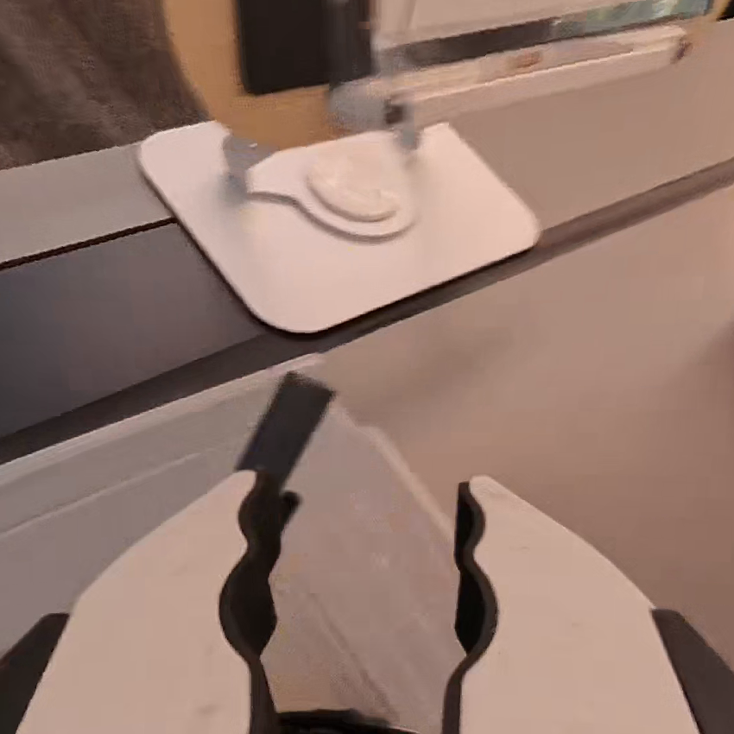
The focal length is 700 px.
- which farther point (25, 688) or point (487, 9): Point (487, 9).
- dist point (487, 9) to point (504, 651): 29.6 cm.
- point (28, 17) / point (675, 587) distance: 185.5 cm.
- farther target (point (504, 651), point (28, 17)): Point (28, 17).
- larger camera distance point (675, 587) or point (414, 494): Point (675, 587).
- point (61, 608) distance to camera: 26.5 cm.
